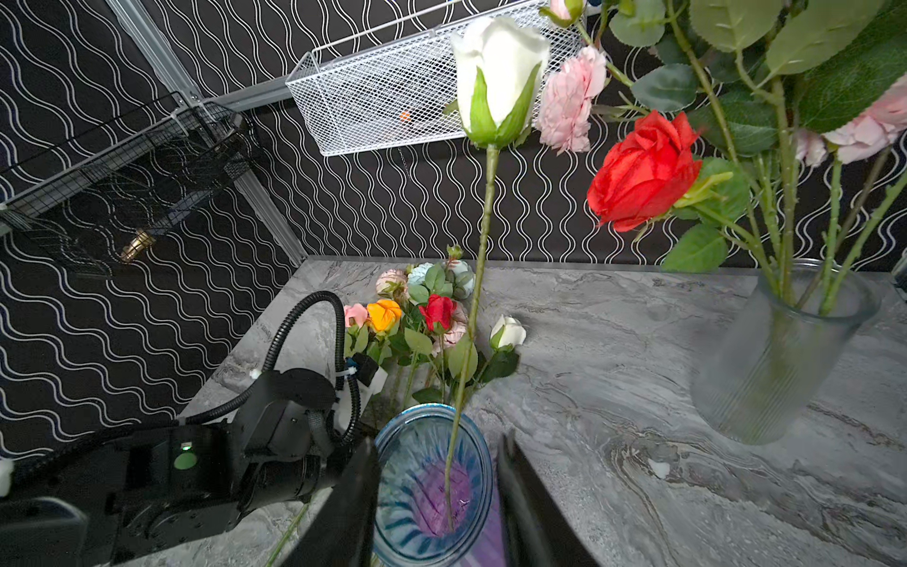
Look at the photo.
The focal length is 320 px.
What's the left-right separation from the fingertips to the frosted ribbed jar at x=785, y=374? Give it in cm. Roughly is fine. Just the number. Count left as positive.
-33
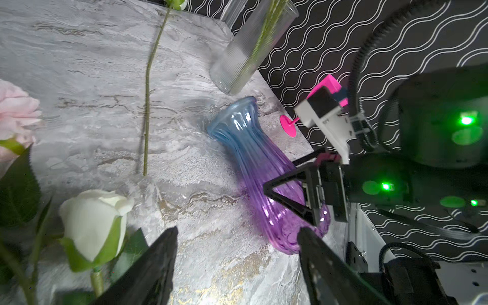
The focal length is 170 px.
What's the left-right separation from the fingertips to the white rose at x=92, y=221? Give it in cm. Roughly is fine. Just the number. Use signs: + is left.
12
